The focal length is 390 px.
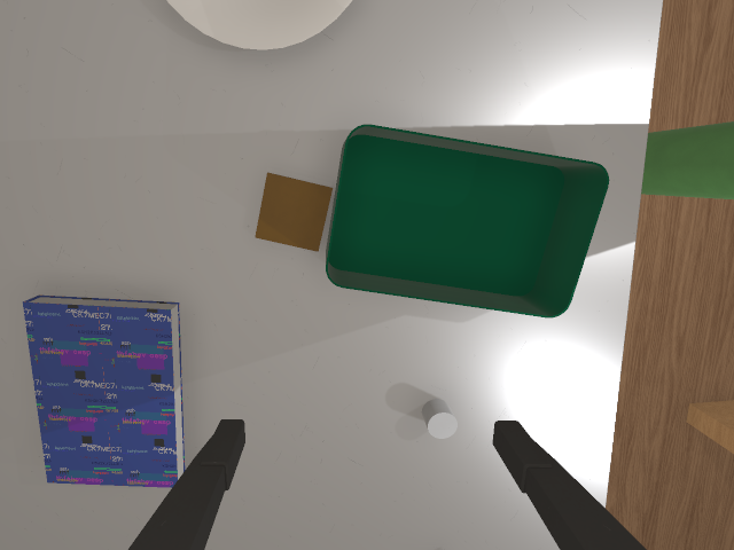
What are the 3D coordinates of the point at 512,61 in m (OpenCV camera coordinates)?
(0.142, -0.212, 0.408)

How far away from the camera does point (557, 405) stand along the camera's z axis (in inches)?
20.19

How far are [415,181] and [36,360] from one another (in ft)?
1.507

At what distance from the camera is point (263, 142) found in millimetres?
398

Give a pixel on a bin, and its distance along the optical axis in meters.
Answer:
(461, 221), 0.439 meters

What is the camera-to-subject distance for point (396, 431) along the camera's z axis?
1.638ft

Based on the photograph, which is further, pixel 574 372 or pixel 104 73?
pixel 574 372

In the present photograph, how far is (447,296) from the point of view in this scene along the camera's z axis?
1.347ft

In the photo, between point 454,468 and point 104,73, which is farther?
point 454,468

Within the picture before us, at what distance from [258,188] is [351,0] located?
19.5cm

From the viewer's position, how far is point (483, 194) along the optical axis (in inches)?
17.09

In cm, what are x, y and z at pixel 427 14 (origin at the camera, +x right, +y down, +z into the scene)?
(5.6, -25.2, 38.8)

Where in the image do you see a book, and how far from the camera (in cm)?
(108,390), 41.8 cm

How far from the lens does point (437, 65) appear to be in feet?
1.313

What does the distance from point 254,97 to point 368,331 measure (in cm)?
28.1

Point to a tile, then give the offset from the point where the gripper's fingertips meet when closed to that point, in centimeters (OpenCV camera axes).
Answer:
[293,212], offset (-8.0, -11.4, 29.3)

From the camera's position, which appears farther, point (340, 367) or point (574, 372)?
point (574, 372)

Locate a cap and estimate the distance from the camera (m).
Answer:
(439, 418), 0.467 m

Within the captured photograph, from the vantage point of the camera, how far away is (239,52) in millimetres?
376

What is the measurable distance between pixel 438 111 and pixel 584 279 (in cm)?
25.2

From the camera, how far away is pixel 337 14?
36.2 centimetres
